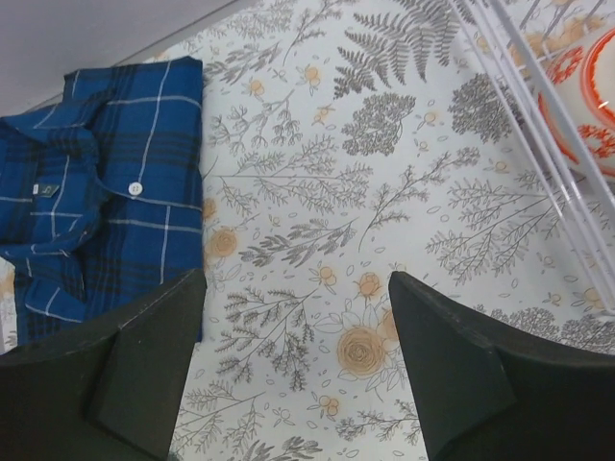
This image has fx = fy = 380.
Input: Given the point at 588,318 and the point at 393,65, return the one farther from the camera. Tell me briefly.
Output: The point at 393,65 sits farther back.
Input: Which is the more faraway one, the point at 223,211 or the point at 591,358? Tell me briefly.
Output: It's the point at 223,211.
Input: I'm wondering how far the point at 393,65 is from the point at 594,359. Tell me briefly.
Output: Close to 331 millimetres.
